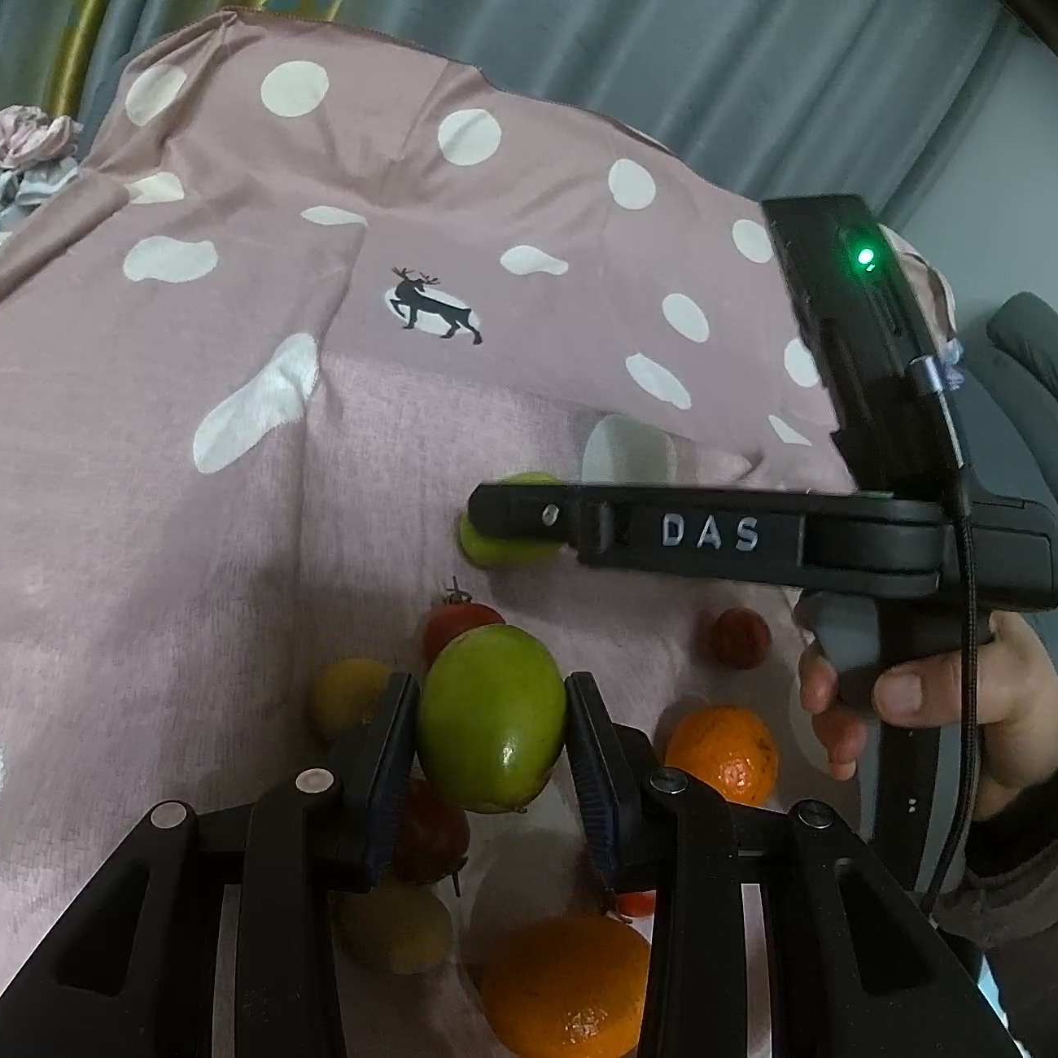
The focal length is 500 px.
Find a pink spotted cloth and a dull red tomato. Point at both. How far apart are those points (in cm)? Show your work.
Pink spotted cloth: at (159, 456), depth ~ 16.2 cm
Dull red tomato: at (457, 615), depth ~ 15.2 cm
Offset across the image ~ 13.2 cm
Depth offset = 16.2 - 15.2 = 1.0 cm
Straight-line distance = sqrt(offset across the image**2 + depth offset**2) = sqrt(13.2**2 + 1.0**2) = 13.2 cm
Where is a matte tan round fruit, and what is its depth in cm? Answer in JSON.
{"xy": [344, 692], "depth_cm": 12.3}
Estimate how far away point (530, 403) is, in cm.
22.9
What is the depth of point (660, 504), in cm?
10.1
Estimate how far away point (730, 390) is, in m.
0.462
